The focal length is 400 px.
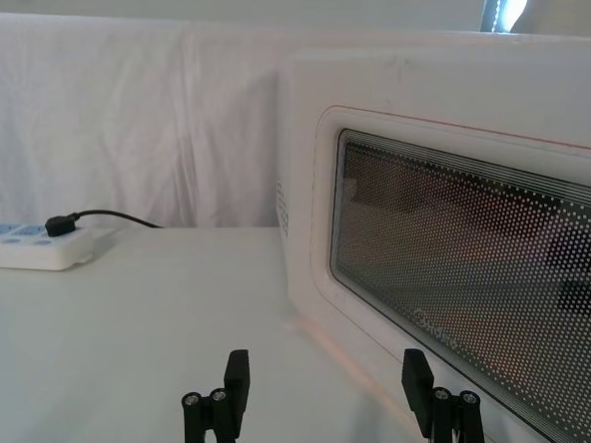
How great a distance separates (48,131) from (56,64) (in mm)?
102

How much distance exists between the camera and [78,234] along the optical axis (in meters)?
0.51

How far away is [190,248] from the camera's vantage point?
54.9cm

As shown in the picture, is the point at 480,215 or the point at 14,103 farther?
the point at 14,103

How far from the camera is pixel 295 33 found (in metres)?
0.61

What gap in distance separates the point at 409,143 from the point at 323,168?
0.09m

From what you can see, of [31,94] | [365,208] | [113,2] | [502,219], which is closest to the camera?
[502,219]

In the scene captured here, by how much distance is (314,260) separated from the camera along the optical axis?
12.98 inches

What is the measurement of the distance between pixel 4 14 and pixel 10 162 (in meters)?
0.21

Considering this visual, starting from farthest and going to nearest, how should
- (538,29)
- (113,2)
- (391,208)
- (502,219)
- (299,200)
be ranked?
1. (538,29)
2. (113,2)
3. (299,200)
4. (391,208)
5. (502,219)

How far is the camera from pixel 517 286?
0.588ft

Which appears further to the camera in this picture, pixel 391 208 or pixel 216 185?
pixel 216 185

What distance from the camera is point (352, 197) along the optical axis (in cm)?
28.2

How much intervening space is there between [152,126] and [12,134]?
214 millimetres

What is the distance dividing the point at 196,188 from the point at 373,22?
0.52 metres

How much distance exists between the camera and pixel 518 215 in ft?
0.57

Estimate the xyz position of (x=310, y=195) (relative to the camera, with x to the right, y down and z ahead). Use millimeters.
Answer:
(13, -22, 326)

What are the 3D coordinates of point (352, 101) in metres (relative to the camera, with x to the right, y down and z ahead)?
(0.038, -0.079, 0.261)

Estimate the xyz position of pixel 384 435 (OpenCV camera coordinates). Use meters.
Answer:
(0.062, 0.148, 0.269)

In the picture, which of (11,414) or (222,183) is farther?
(222,183)

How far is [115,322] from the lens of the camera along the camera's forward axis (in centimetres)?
38.7

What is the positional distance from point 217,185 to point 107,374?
0.40 m

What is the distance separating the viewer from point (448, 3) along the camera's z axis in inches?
32.68
